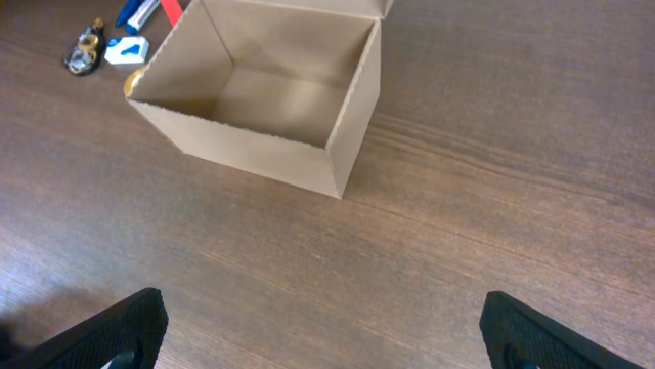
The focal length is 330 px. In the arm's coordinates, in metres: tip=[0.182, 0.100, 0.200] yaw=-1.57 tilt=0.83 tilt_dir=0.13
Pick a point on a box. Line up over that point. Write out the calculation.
Box: pixel (256, 90)
Spot straight below the gripper: (359, 316)
Offset right in the image ≈ -0.116 m
Offset up in the image ≈ 0.253 m
Image right, in the arm's axes = (cos(yaw), sin(yaw)) = (cos(-1.57), sin(-1.57)) = (0.001, -1.000)
Image up, in the arm's axes = (-sin(yaw), cos(yaw)) = (1.000, 0.001)
Move = offset right × image right + offset up × image up = -0.116 × (0.001, -1.000) + 0.253 × (1.000, 0.001) = (0.253, 0.116) m
Target = tip + move = (0.182, 0.100) + (0.253, 0.116) = (0.435, 0.216) m
Distance to move = √(0.253² + 0.116²) = 0.278 m
Lined up to begin with (within 0.02 m)? 0.278 ≥ 0.02, so no
